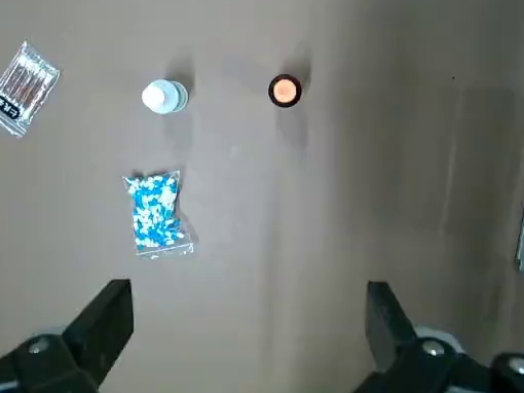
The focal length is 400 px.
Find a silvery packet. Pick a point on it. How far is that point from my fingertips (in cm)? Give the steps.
Where the fingertips would meet: pixel (251, 287), depth ≈ 15.6 cm
Silvery packet: pixel (21, 91), depth ≈ 60.8 cm
Forward = object depth − fingertip depth = 60.8 − 15.6 = 45.2 cm
Right of the fingertips ≈ -37.9 cm
Down from the fingertips ≈ -15.4 cm
Distance = √(forward² + right² + down²) = √(45.2² + (-37.9)² + (-15.4)²) = 61.0 cm
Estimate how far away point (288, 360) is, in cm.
67.0
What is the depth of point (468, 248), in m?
0.634
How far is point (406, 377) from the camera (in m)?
0.082
